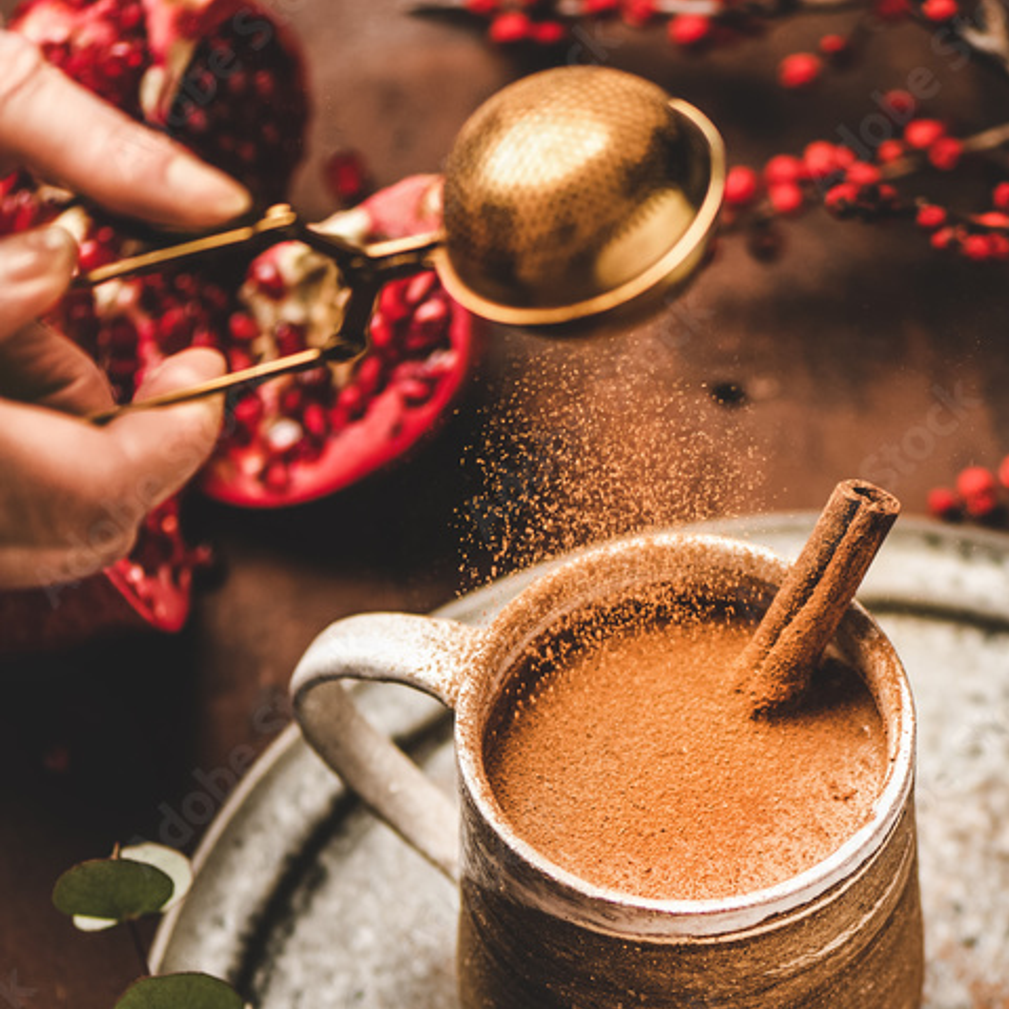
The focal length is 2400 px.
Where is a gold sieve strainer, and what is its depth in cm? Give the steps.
Pixel: (513, 219)
Endpoints: (91, 415), (722, 150)
Size in pixels = √((722 − 91)² + (415 − 150)²) = 684 px
Actual size ≈ 12.9 cm
Depth = focal length × actual size ÷ size in pixels = 2400 × 12.9 ÷ 684 = 45.3 cm
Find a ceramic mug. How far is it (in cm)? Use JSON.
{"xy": [621, 965], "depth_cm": 36.4}
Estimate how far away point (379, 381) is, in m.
0.526
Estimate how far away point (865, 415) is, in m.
0.559
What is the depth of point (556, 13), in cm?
59.6
